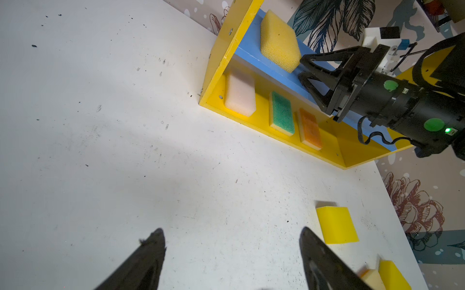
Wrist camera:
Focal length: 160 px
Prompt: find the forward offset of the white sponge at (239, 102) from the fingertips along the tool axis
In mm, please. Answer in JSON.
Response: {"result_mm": 299}

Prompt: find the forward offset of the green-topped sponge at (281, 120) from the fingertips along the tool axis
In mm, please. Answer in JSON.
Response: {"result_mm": 340}

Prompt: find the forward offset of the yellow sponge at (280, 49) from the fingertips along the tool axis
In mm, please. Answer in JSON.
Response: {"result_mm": 244}

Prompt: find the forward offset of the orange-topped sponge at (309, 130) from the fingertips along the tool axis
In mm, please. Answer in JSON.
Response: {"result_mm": 369}

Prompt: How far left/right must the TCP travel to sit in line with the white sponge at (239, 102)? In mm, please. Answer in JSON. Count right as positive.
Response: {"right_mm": 23}

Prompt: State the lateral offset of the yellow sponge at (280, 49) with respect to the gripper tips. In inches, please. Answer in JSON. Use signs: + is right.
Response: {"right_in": 3.3}

